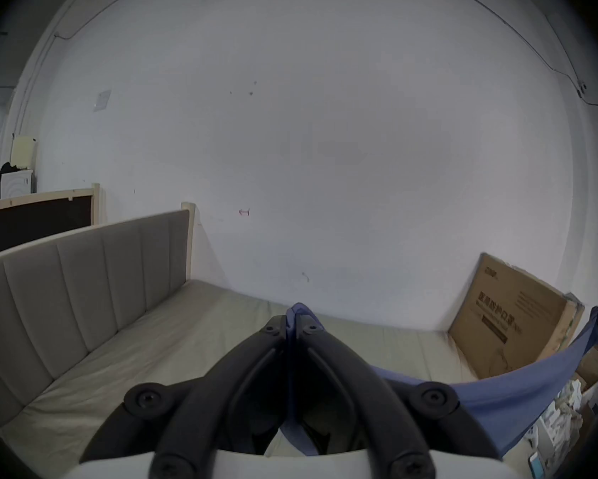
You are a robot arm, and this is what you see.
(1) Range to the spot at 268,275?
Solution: Approximately 925 mm.
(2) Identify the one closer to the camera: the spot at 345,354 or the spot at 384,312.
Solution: The spot at 345,354.
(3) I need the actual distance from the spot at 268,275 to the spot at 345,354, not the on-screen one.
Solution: Approximately 878 mm.
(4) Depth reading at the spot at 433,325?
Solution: Approximately 916 mm.
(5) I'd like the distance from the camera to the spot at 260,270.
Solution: Approximately 923 mm.
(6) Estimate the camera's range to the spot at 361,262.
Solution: Approximately 876 mm.
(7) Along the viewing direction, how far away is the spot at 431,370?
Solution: Approximately 607 mm.
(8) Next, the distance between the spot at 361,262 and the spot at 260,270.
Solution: Approximately 465 mm.
